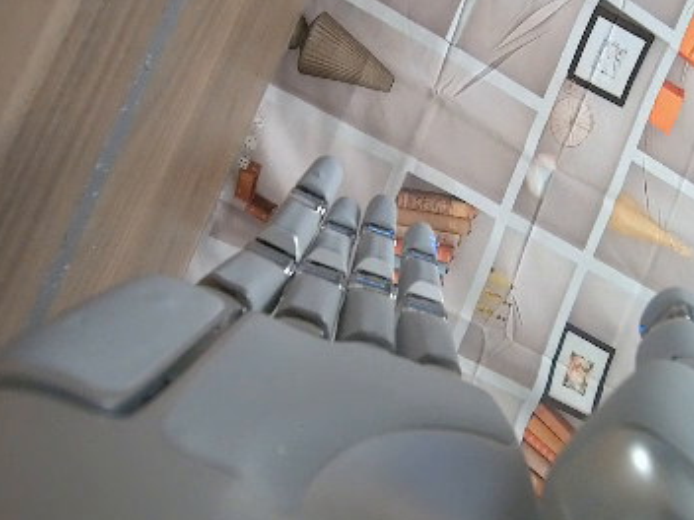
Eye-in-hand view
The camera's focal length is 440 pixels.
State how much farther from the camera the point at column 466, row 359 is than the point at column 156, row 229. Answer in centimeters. Estimated 19.8 cm.
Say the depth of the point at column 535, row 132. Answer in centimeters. 57.5 cm or so.
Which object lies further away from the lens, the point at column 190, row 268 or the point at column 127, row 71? It would be the point at column 190, row 268.
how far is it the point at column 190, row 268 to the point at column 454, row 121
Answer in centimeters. It comes to 37.8 cm.
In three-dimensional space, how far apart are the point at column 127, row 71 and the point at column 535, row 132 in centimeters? My estimate is 49.9 cm.
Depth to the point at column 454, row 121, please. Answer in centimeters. The point at column 454, row 121 sits about 56.9 cm away.
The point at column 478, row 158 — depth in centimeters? Close to 57.5 cm.
